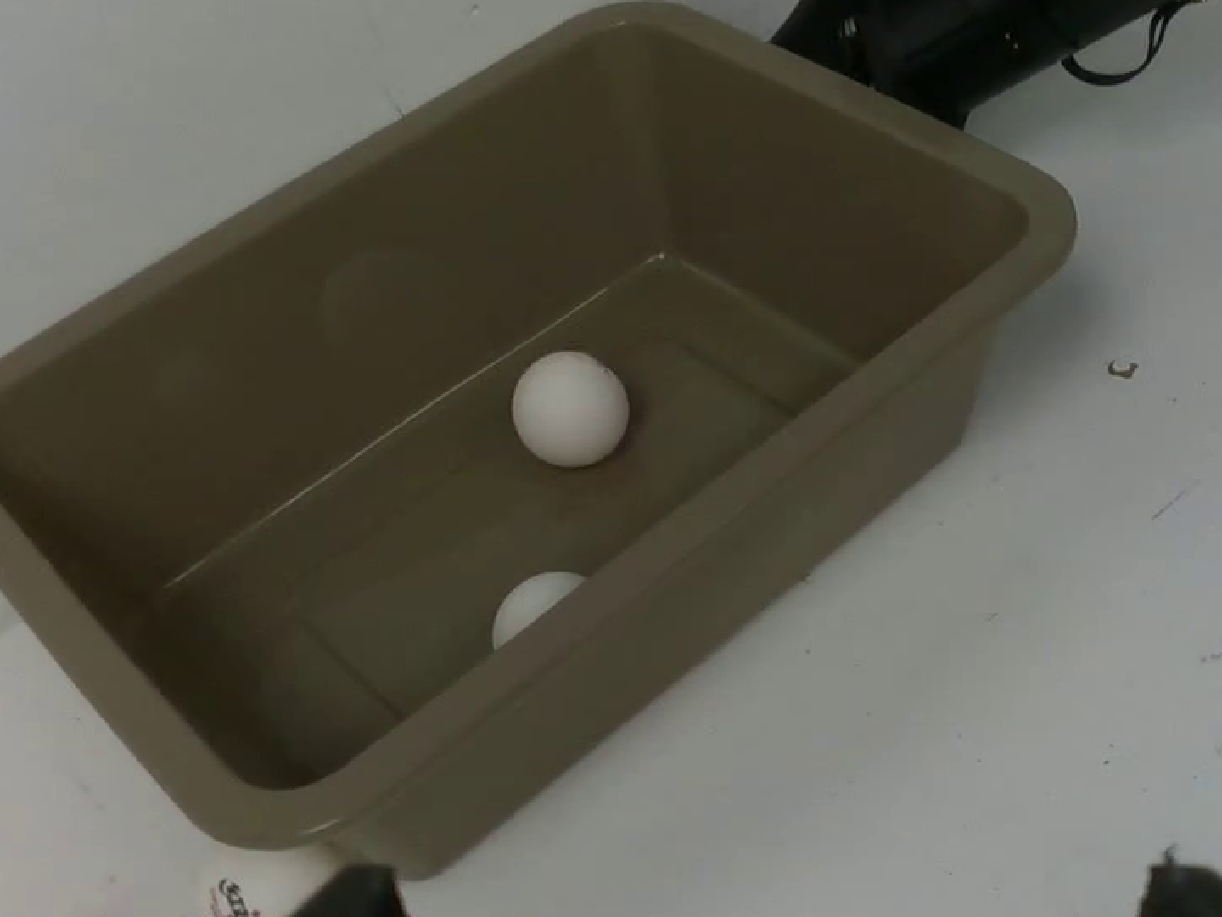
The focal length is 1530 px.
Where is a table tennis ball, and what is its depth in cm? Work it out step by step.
Pixel: (569, 396)
Edges: (528, 369), (610, 450)
Apparent span = √((610 - 528)² + (450 - 369)²) = 115 px
Real span ≈ 4.0 cm
Distance from the camera = focal length · real span / apparent span = 1530 · 4.0 / 115 = 53.2 cm
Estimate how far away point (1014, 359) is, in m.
0.575
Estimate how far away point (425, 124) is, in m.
0.527
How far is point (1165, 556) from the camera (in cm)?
50.3
